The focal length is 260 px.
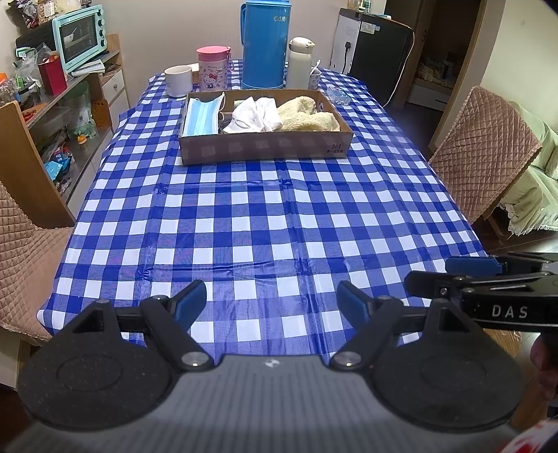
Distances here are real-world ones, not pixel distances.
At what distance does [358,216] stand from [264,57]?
0.51 meters

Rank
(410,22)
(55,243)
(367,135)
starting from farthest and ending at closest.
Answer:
(410,22) > (55,243) > (367,135)

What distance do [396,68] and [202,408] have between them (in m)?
1.42

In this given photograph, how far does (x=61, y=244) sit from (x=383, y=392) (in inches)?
38.64

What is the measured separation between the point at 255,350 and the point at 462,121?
1208 mm

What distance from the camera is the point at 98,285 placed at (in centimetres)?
30.0

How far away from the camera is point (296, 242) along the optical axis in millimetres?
379

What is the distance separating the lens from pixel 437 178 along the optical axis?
53.3cm

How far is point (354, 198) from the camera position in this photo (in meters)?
0.46

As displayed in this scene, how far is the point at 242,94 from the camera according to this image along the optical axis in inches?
22.97

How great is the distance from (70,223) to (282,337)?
98.3 cm

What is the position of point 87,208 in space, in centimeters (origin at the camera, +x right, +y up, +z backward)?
(-33.1, 2.2, -38.4)

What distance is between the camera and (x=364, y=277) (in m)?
0.35

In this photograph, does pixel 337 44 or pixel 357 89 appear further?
pixel 337 44

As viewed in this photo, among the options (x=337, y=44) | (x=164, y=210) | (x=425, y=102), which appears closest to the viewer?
(x=164, y=210)

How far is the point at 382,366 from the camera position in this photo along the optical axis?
5.3 centimetres

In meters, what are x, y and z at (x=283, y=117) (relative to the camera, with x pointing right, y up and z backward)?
(0.023, 0.211, -0.500)

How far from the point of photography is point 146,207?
39.6 centimetres

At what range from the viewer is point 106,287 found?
11.83 inches

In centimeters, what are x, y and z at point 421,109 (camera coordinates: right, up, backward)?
(198.2, 146.4, -278.9)

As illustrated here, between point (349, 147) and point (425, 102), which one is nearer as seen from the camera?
point (349, 147)

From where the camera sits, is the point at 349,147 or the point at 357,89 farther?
the point at 357,89

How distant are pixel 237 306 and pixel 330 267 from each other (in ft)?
0.46
